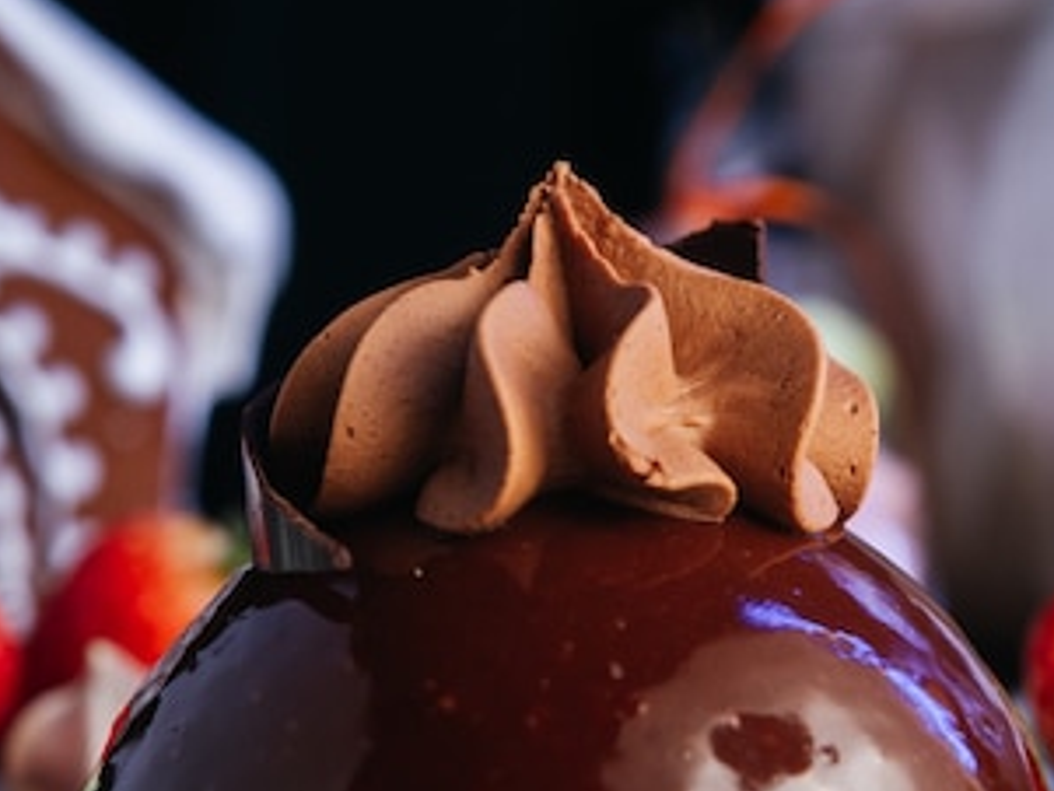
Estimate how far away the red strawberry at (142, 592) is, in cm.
53.4
